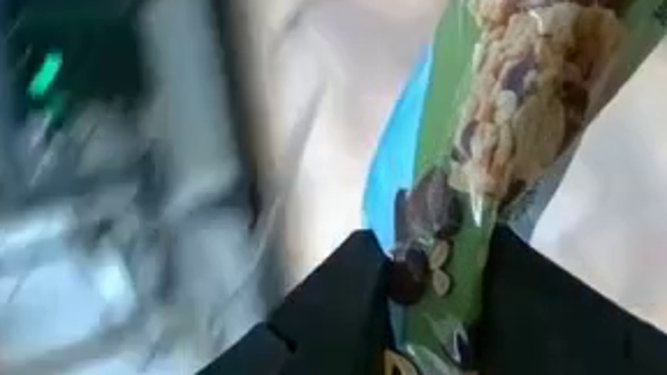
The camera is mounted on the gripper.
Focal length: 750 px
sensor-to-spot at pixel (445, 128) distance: 97 mm
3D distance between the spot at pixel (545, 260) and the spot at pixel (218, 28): 439 mm
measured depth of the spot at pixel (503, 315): 84 mm
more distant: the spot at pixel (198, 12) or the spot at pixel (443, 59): the spot at pixel (198, 12)
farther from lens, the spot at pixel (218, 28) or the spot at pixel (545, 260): the spot at pixel (218, 28)
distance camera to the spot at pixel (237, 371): 67 mm
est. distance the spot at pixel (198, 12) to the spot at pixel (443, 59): 436 mm
